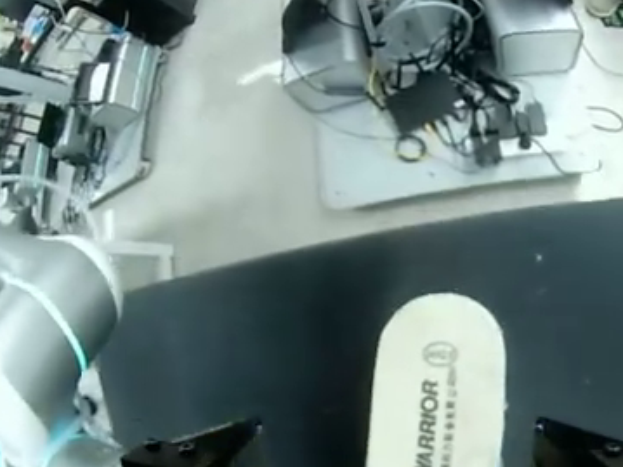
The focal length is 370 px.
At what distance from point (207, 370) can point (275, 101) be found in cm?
114.0

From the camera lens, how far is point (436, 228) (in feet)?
0.984

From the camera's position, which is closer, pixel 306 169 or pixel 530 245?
pixel 530 245

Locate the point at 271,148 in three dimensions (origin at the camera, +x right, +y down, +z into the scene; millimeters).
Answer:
(-152, -308, 1311)

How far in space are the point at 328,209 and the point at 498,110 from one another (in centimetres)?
58.8

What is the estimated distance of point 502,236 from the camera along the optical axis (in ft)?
0.888

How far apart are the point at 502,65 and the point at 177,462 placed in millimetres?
1036

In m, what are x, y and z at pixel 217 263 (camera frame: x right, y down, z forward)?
(-0.362, 0.102, 1.379)

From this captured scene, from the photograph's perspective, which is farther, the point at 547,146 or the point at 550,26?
the point at 547,146

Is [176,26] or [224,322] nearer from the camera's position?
[224,322]

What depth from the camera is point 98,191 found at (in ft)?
5.925

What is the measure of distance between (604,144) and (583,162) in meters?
0.156

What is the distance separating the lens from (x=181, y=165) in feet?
5.102

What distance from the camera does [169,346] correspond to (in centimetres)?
44.7

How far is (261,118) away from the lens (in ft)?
4.462

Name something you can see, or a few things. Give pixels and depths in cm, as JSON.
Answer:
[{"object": "insole", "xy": [439, 464], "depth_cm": 14.5}]

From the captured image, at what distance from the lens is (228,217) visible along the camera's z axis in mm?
1373

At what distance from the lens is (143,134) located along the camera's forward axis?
165.6 cm
